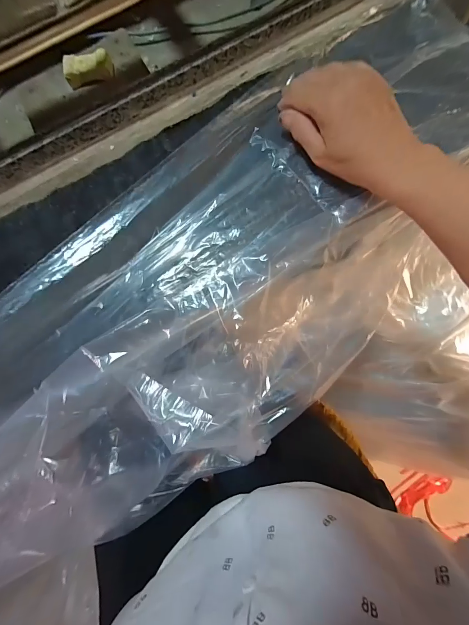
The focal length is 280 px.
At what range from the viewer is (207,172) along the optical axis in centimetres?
30.2

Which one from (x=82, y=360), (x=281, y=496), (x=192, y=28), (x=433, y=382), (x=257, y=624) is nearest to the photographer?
(x=257, y=624)

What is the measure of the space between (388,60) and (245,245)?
264mm

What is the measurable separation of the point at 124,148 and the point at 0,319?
232mm

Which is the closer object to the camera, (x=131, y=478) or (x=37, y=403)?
(x=37, y=403)

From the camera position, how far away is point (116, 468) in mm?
427

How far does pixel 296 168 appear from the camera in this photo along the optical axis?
0.31m

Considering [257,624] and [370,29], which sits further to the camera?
[370,29]

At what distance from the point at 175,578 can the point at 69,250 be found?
335mm

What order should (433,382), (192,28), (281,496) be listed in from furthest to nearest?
(433,382) > (192,28) > (281,496)

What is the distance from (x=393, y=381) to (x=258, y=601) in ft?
1.91

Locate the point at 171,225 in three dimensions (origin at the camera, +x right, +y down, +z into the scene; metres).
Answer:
(-0.068, -0.095, 0.309)

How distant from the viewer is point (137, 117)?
33.0cm

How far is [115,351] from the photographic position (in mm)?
290

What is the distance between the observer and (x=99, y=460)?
0.42 meters

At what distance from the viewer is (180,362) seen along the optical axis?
0.38 m

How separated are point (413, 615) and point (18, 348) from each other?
36.6cm

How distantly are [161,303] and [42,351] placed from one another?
5.29 inches

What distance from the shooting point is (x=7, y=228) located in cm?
32.0

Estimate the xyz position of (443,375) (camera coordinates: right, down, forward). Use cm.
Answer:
(44.7, 13.6, 60.6)

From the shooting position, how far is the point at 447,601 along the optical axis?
162 mm

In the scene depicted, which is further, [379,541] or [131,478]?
[131,478]

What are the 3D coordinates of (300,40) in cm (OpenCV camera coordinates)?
(7.7, -31.9, 33.2)
